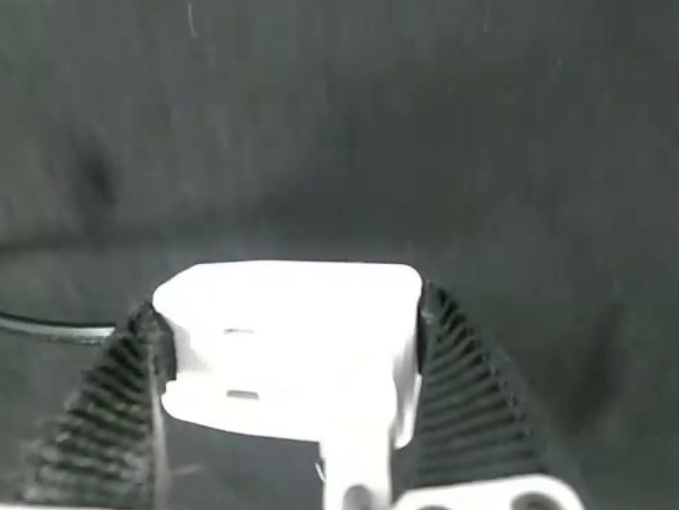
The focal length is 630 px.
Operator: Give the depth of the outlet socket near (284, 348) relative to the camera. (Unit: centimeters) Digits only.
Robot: 12.2
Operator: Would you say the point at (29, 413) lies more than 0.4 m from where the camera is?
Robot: no
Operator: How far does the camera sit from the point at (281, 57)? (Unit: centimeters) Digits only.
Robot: 16.3
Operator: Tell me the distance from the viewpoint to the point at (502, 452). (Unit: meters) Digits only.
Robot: 0.089
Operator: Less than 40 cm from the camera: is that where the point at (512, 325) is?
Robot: yes
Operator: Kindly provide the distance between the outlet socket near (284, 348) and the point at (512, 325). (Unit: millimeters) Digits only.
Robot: 90
